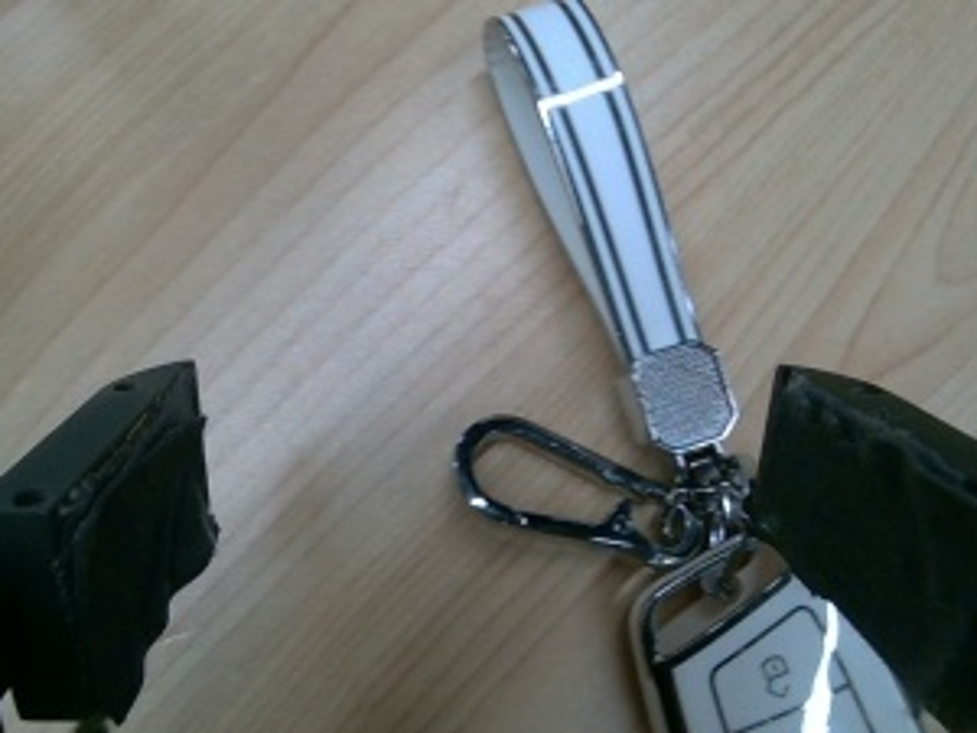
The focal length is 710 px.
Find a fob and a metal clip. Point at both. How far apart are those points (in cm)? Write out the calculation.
Fob: pixel (776, 705), depth ≈ 10.9 cm
Metal clip: pixel (613, 532), depth ≈ 12.2 cm
Gap in the image plane ≈ 3.3 cm
Depth gap = 12.2 - 10.9 = 1.3 cm
Total distance = sqrt(gap in the image plane^2 + depth gap^2) = sqrt(3.3^2 + 1.3^2) = 3.5 cm
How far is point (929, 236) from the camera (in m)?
0.140
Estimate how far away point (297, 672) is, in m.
0.127
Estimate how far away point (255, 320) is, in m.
0.139
